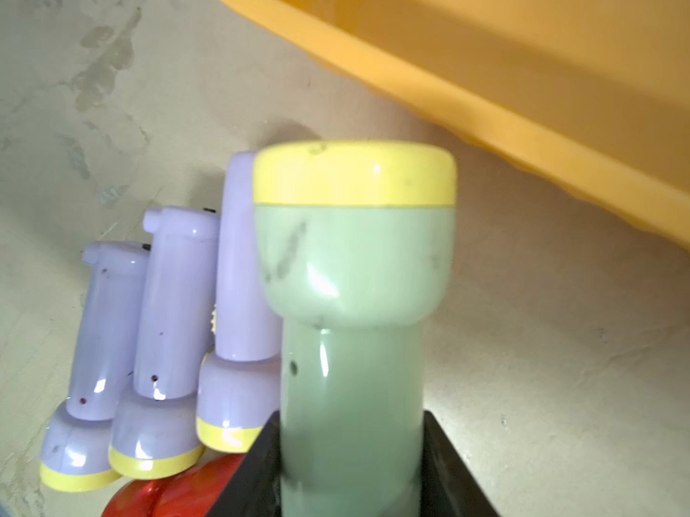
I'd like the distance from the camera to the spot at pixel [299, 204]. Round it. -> 0.07 meters
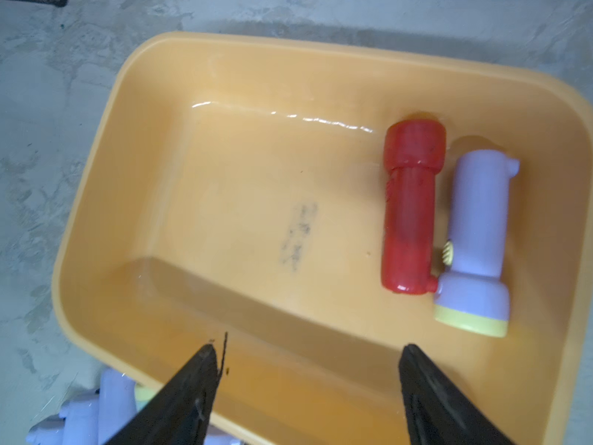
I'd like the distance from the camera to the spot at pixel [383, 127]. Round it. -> 0.22 meters
